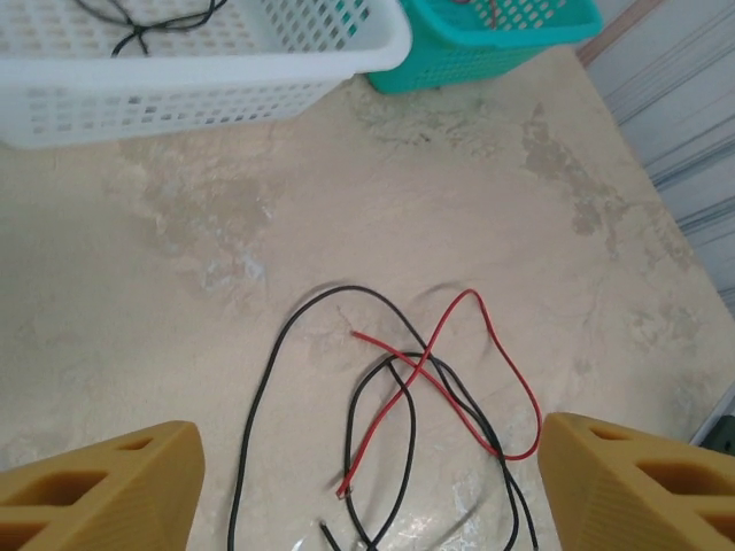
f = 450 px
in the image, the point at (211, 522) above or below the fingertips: Below
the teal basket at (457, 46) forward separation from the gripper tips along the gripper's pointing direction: 28.4 centimetres
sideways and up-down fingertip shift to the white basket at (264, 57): Left 5.1 centimetres, up 7.1 centimetres
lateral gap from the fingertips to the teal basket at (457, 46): Right 6.4 centimetres
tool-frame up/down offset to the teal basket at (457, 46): Up 7.8 centimetres
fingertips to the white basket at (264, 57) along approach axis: 17.5 centimetres
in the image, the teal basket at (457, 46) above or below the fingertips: Above
